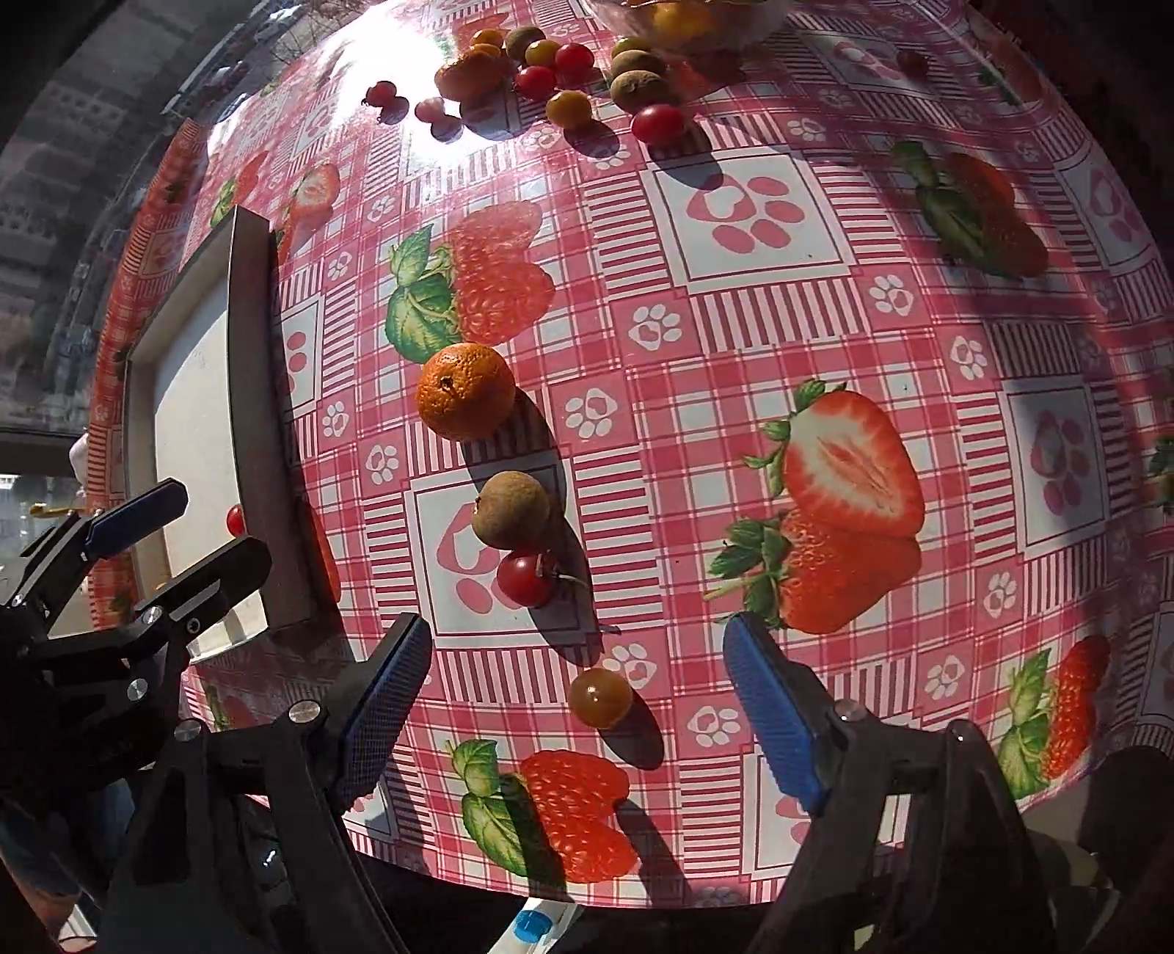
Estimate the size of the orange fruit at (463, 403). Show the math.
True span ≈ 3.6 cm
Edges: (458, 441), (473, 342)
Span in the image = √((473 - 458)² + (441 - 342)²) = 100 px
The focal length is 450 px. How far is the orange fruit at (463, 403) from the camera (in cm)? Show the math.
Depth = focal length × true span / span in the image = 450 × 3.6 / 100 = 16.2 cm
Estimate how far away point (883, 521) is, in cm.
13.4
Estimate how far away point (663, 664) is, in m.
0.157
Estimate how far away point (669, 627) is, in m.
0.157
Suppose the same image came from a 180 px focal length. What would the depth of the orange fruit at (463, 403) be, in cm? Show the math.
Depth = focal length × true span / span in the image = 180 × 3.6 / 100 = 6.5 cm
